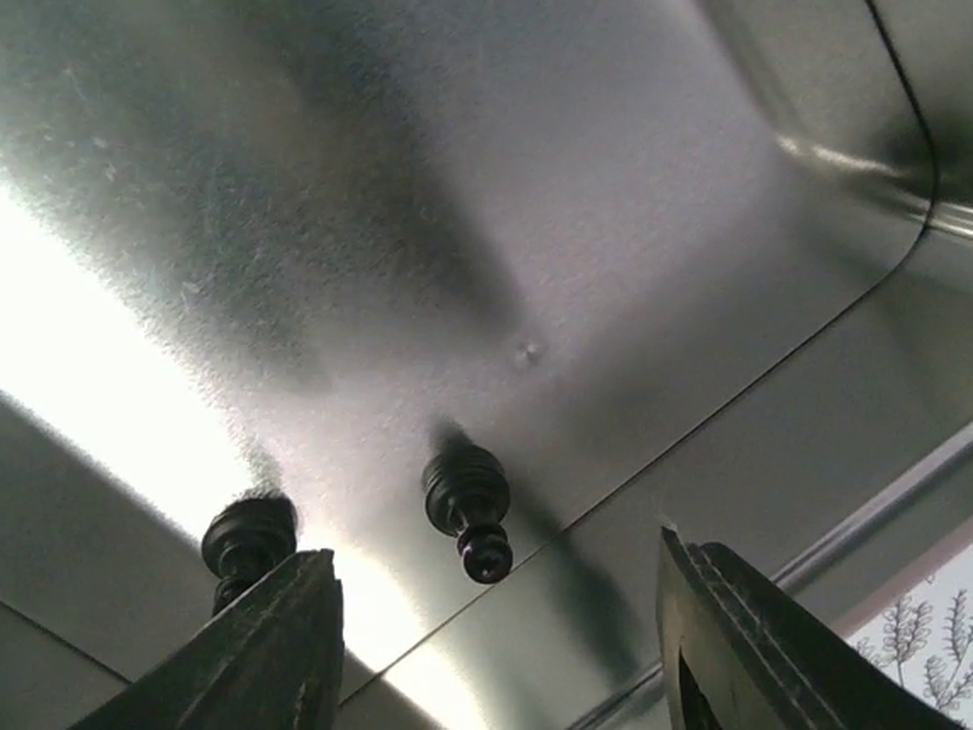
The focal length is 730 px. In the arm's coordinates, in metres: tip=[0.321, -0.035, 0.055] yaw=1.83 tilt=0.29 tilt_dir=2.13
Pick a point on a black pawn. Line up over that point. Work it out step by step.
Black pawn: at (466, 510)
Where the gripper would land: (453, 434)
Error right in the picture ≈ -0.001 m
Error up in the picture ≈ -0.010 m
Picture right, in the arm's axes = (cos(yaw), sin(yaw)) = (cos(1.83), sin(1.83)) = (-0.256, 0.967)
Picture up, in the arm's axes = (-sin(yaw), cos(yaw)) = (-0.967, -0.256)
Move = error right · picture right + error up · picture up = -0.001 · (-0.256, 0.967) + (-0.010) · (-0.967, -0.256) = (0.010, 0.002) m
New position = tip + move = (0.321, -0.035) + (0.010, 0.002) = (0.331, -0.033) m
Distance to move = √(0.010² + 0.002²) = 0.010 m
Lined up to begin with (within 0.02 m)? 0.010 < 0.02, so yes
